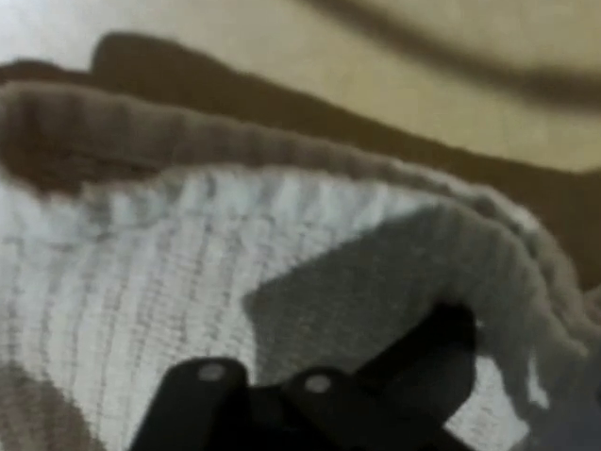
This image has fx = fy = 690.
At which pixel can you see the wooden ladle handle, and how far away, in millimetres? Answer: not in the image
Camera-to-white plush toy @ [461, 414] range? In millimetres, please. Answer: not in view
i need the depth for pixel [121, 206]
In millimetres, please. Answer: 130
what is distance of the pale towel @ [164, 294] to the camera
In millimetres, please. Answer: 140
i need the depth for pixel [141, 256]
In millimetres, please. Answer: 137
